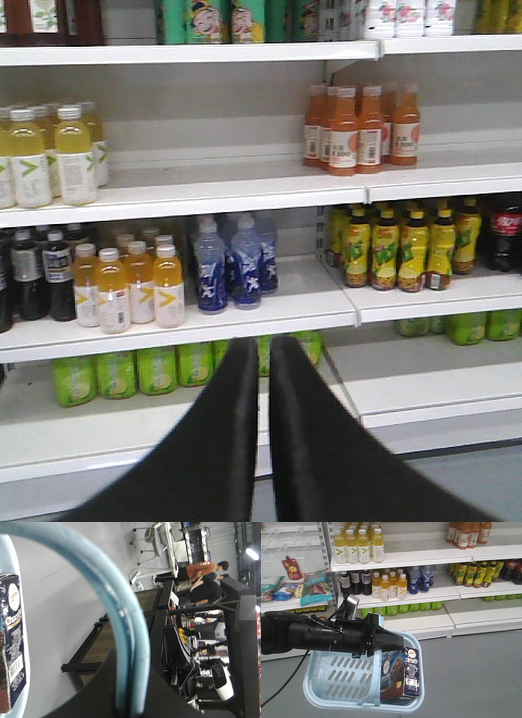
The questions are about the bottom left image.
Is the carton at (x=13, y=644) farther from the camera than the handle at (x=122, y=624), or is it the other way around? carton
What depth would a depth sensor at the camera report for point (x=127, y=590) in centimeters? A rough figure will do. Leave out the unit. 8
Which one's nearer, point (x=108, y=607) or point (x=22, y=636)? point (x=108, y=607)
Need to know how much deeper point (x=73, y=622) is than point (x=103, y=689). [centimeters] A rough figure will do. Leave out the unit. 161
More than 100 centimeters between the camera and point (x=98, y=612)? yes
